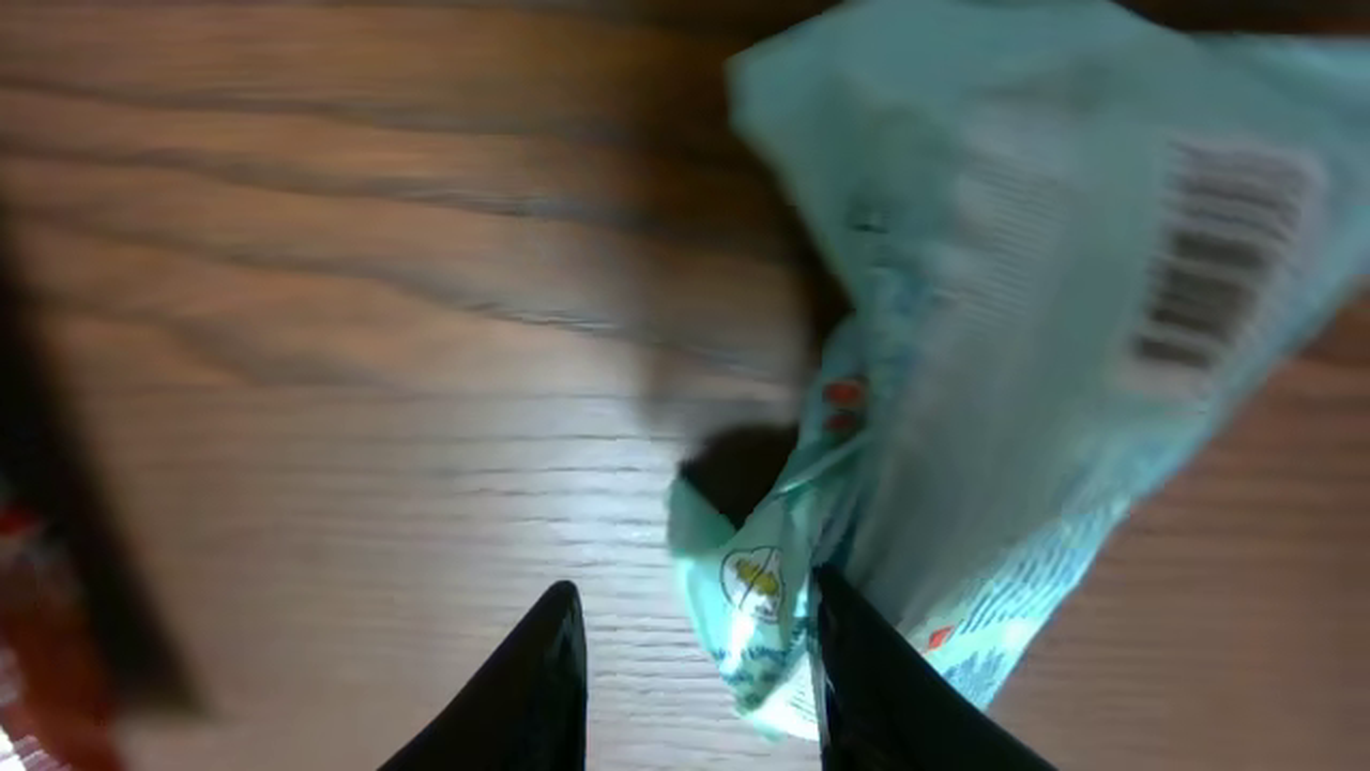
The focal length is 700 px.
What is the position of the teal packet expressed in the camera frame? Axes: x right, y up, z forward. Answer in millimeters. 51, 27, 89
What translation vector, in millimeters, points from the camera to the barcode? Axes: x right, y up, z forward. 72, 25, 87
